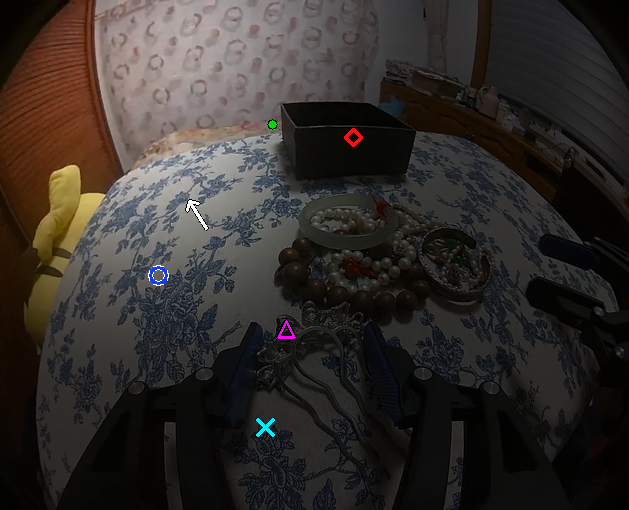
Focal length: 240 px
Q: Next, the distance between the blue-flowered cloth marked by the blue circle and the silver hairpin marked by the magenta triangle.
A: Around 0.110 metres.
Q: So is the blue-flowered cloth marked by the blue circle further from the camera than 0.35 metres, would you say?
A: no
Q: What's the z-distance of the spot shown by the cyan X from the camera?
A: 0.096 metres.
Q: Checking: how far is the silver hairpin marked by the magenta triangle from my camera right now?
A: The depth is 0.122 metres.
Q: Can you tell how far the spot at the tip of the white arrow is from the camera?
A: Estimated at 0.214 metres.
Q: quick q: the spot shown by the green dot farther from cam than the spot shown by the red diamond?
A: yes
